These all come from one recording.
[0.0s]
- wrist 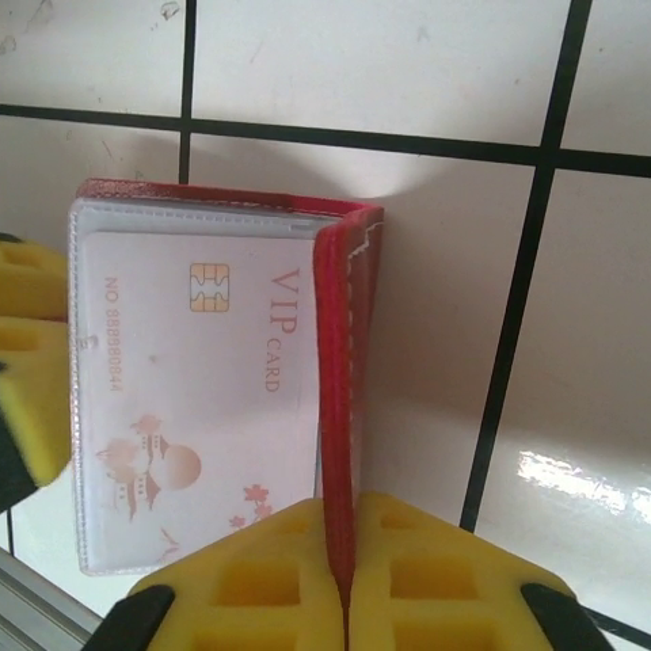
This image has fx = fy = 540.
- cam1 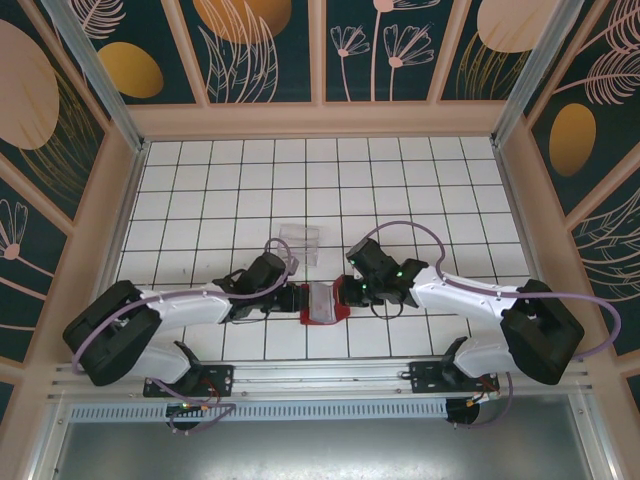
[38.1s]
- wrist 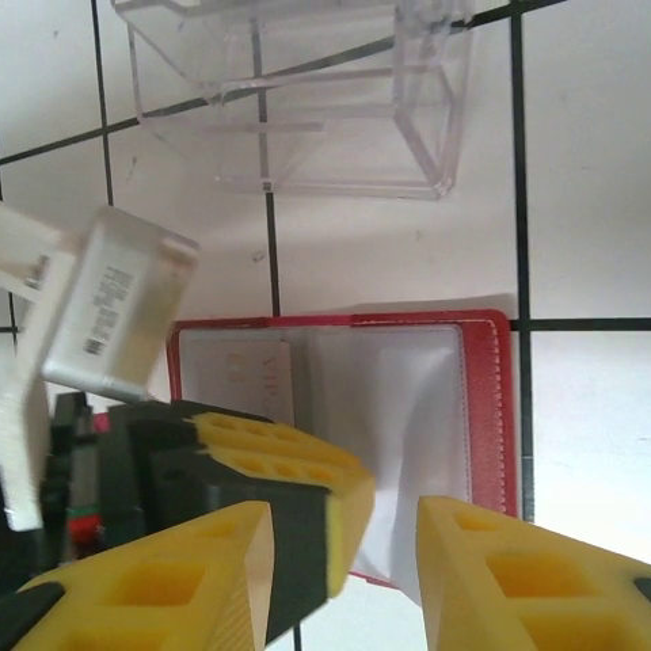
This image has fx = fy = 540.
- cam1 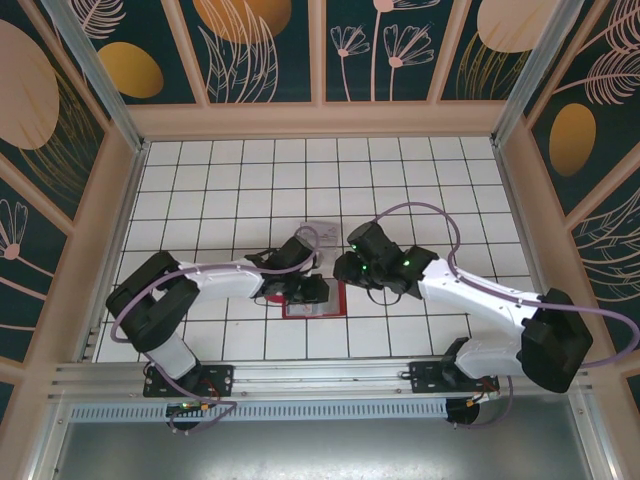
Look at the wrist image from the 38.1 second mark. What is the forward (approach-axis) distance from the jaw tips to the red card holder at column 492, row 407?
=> 80 mm from the fingertips.
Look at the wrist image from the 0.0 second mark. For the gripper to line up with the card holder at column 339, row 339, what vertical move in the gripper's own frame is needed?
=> Approximately 40 mm up.
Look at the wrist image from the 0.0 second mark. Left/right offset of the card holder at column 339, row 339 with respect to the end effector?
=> Maybe 1 mm left.
